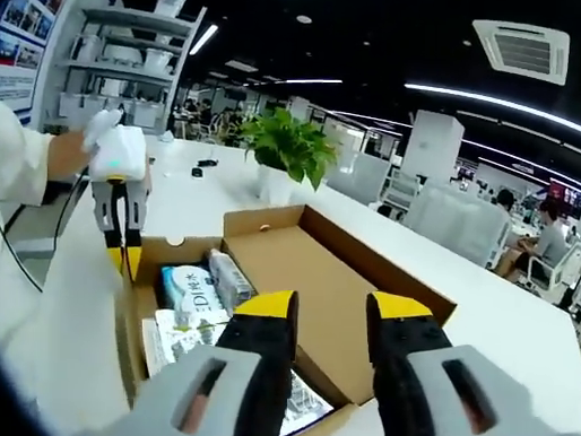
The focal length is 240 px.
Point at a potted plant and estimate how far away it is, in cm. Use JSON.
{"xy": [291, 150], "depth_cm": 76.7}
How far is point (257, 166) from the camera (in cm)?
140.0
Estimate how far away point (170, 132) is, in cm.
133.1
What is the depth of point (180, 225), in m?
0.478
